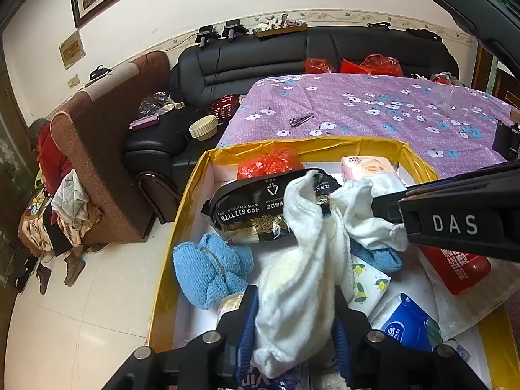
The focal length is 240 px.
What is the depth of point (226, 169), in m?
0.24
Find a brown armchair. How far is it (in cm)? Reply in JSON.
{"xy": [115, 101], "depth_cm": 79.5}
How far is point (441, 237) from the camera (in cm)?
6.8
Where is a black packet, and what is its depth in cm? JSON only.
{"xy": [244, 210], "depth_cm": 17.0}
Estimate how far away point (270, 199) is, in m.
0.17
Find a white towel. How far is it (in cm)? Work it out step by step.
Position in the image: (353, 199)
Opposite edges: (366, 177), (370, 250)
Size in the image = sqrt((370 - 366)^2 + (250 - 177)^2) = 73 px
Physical size ≈ 4.7 cm
Distance = focal length * physical size / size in the image = 240 * 4.7 / 73 = 15.5 cm
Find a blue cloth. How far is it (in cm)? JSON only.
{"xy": [213, 269], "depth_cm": 14.5}
